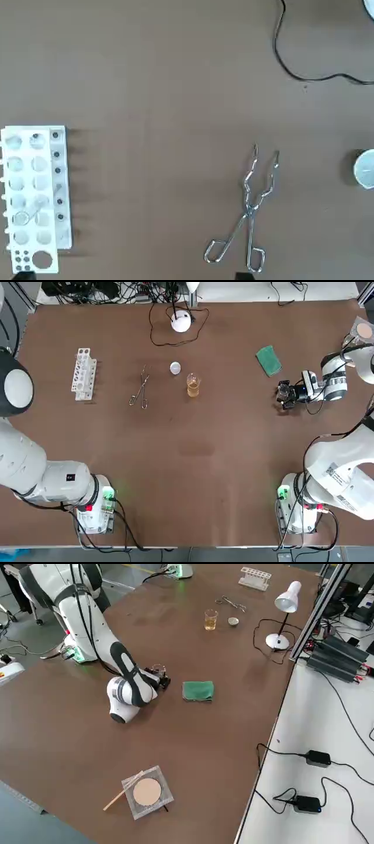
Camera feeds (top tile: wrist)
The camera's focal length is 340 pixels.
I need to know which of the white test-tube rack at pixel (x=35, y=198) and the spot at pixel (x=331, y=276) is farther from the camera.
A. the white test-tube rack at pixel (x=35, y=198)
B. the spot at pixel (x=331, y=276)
B
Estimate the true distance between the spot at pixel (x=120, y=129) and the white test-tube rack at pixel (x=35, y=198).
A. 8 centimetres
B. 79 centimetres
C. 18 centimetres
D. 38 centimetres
C
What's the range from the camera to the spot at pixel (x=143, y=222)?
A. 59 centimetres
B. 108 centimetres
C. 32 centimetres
A
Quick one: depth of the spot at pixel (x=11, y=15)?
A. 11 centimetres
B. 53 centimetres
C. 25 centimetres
B
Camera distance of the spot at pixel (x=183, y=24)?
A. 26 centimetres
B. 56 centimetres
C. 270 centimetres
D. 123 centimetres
B
